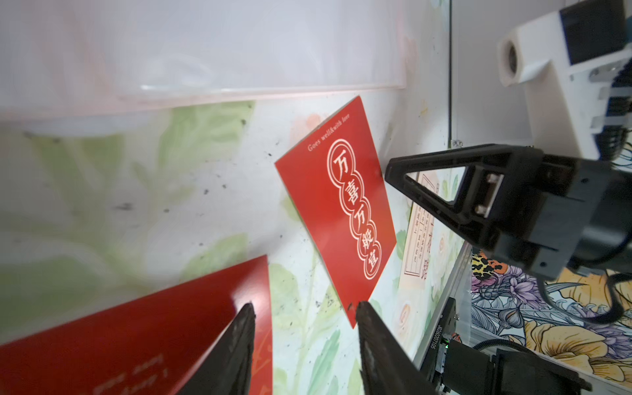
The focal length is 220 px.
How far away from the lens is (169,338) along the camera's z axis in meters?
0.083

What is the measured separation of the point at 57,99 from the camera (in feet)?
0.192

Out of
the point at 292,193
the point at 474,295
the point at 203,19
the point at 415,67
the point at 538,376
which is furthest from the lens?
the point at 474,295

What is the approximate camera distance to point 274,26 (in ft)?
0.347

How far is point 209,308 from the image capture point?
0.093 metres

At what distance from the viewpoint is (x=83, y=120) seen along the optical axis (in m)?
0.064

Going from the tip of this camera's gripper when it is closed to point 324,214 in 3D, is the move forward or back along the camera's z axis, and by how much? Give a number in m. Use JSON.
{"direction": "forward", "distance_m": 0.047}

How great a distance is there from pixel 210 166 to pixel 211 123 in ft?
0.053

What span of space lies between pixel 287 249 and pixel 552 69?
18.5cm

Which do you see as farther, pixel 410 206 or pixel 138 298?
pixel 410 206

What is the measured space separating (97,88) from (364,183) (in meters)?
0.154

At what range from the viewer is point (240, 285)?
0.336 ft

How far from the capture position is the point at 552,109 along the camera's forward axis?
13.8 centimetres

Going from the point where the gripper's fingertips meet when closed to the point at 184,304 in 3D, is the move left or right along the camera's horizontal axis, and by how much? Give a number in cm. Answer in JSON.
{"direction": "left", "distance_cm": 4.8}

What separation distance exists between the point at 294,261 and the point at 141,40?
0.359 ft

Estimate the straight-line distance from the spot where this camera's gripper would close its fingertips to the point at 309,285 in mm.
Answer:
41

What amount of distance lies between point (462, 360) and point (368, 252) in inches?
10.88

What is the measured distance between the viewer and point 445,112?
0.328m

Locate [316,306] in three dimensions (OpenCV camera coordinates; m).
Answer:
(0.005, 0.070, 0.142)

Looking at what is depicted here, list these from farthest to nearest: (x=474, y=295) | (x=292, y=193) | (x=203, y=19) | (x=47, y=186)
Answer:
1. (x=474, y=295)
2. (x=292, y=193)
3. (x=203, y=19)
4. (x=47, y=186)

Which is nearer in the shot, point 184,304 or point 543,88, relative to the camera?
point 184,304

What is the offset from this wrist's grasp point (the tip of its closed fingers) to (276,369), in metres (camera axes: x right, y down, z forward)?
(-0.018, 0.041, 0.026)

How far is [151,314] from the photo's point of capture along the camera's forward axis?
0.258 ft

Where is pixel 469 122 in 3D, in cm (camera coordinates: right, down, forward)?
(23.3, -9.3, 32.2)

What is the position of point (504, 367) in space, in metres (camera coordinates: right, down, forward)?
(0.245, 0.207, 0.277)

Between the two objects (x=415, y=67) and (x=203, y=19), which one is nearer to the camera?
(x=203, y=19)

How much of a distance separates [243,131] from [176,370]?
0.093 metres
